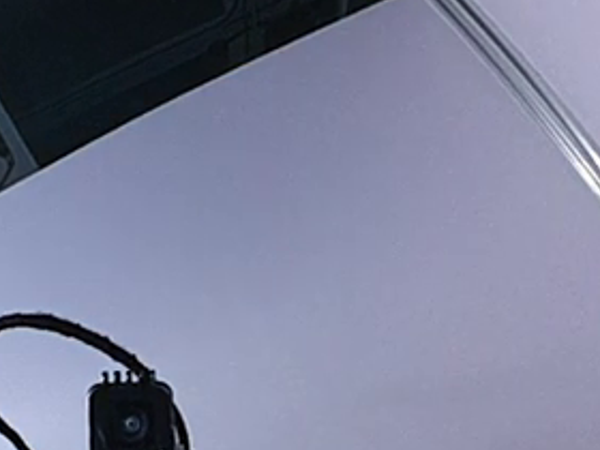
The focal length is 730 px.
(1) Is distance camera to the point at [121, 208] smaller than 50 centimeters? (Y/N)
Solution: N
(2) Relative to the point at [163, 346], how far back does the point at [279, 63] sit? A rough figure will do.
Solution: around 14 centimeters
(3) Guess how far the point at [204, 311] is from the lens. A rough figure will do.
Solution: around 71 centimeters
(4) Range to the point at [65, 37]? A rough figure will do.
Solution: around 223 centimeters
